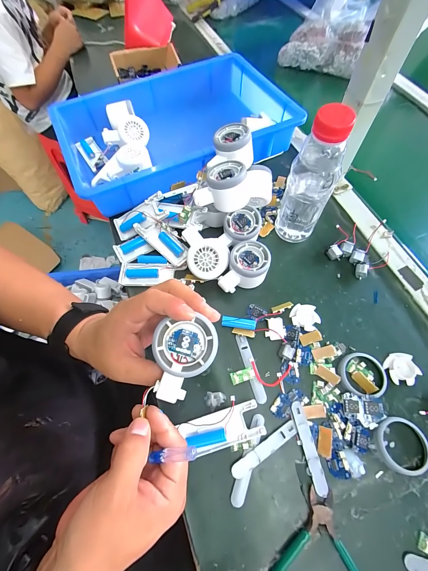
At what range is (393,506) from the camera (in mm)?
275

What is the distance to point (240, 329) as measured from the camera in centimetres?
35.9

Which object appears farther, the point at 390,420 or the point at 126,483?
the point at 390,420

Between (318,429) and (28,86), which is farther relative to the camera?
(28,86)

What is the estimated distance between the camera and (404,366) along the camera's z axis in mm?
329

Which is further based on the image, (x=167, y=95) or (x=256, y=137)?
(x=167, y=95)

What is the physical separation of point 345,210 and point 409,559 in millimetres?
469

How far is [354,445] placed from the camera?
0.30m

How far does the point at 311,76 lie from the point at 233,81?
0.846 ft

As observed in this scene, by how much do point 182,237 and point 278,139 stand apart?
0.29 meters

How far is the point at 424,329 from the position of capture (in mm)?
357

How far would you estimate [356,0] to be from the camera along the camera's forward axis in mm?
602

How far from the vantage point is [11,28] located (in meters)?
0.63

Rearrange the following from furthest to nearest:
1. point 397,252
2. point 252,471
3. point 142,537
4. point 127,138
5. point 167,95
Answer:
point 167,95 > point 127,138 > point 397,252 > point 252,471 > point 142,537

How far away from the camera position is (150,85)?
0.54m

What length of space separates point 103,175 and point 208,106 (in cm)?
32.8

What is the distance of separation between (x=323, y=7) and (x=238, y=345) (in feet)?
3.07

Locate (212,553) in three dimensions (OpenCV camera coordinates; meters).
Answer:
(-0.002, 0.282, 0.262)

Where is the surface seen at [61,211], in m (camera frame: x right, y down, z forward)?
(-0.880, -0.423, 1.429)

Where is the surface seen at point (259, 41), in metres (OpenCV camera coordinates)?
(0.156, -0.830, 0.843)

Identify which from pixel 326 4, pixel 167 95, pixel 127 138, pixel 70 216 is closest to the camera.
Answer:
pixel 127 138

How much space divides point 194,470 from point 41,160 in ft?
4.93

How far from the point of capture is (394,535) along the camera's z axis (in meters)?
0.27
